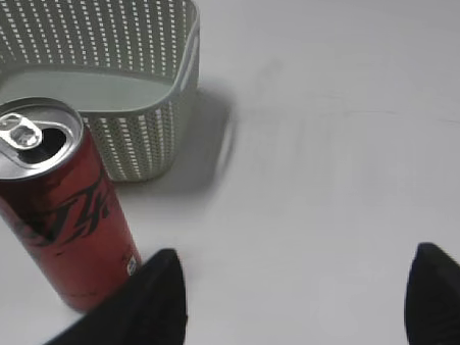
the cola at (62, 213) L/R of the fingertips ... left
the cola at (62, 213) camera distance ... 24.9 cm
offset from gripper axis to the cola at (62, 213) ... left 11.5 cm, then down 4.3 cm
